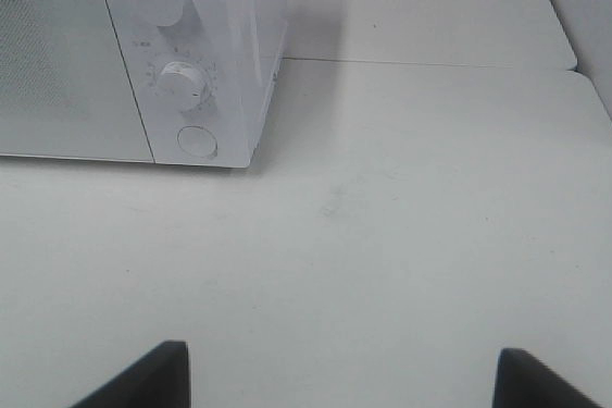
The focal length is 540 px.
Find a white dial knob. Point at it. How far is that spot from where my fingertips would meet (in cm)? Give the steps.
Where the fingertips would meet: at (349, 382), depth ≈ 12.0 cm
White dial knob: at (182, 82), depth ≈ 44.5 cm
Forward = object depth - fingertip depth = 44.5 - 12.0 = 32.5 cm
Right of the fingertips ≈ -13.6 cm
Down from the fingertips ≈ -16.1 cm
Straight-line distance = √(forward² + right² + down²) = √(32.5² + (-13.6)² + (-16.1)²) = 38.7 cm
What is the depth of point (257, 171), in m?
0.55
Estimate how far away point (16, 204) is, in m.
0.51
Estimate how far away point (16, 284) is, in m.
0.45
